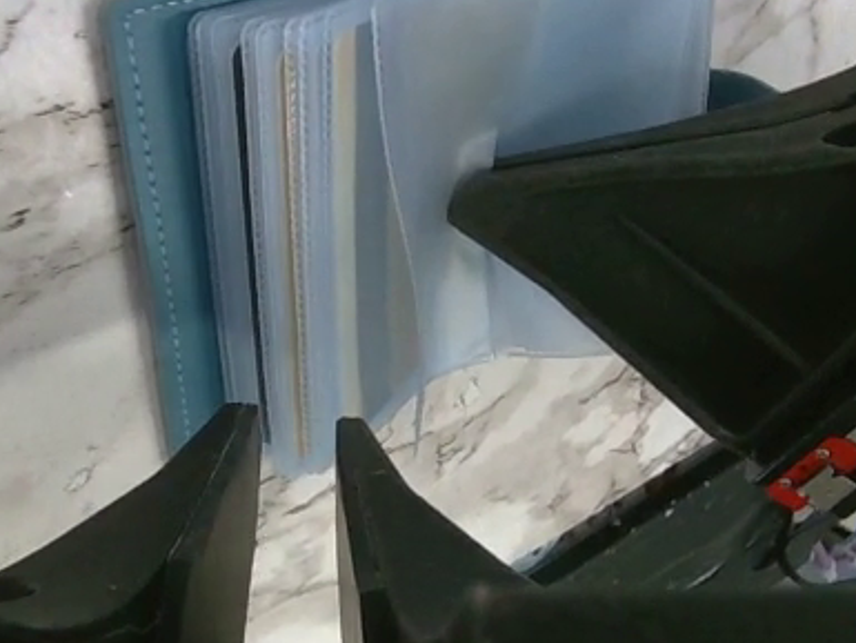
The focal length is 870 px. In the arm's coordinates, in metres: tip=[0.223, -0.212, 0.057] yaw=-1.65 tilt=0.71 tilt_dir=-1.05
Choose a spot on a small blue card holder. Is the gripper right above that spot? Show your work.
Small blue card holder: at (150, 16)
Going straight down, the gripper lands at: (179, 342)
Gap right in the image ≈ -0.001 m
Gap up in the image ≈ 0.064 m
Image right, in the arm's axes = (cos(yaw), sin(yaw)) = (cos(-1.65), sin(-1.65)) = (-0.079, -0.997)
Image up, in the arm's axes = (-sin(yaw), cos(yaw)) = (0.997, -0.079)
Move = gap right × image right + gap up × image up = -0.001 × (-0.079, -0.997) + 0.064 × (0.997, -0.079) = (0.064, -0.004) m
Goal = tip + move = (0.223, -0.212) + (0.064, -0.004) = (0.287, -0.216) m
Distance to move = √(0.064² + (-0.004)²) = 0.064 m
Lined up (within 0.02 m)? 0.064 ≥ 0.02, so no
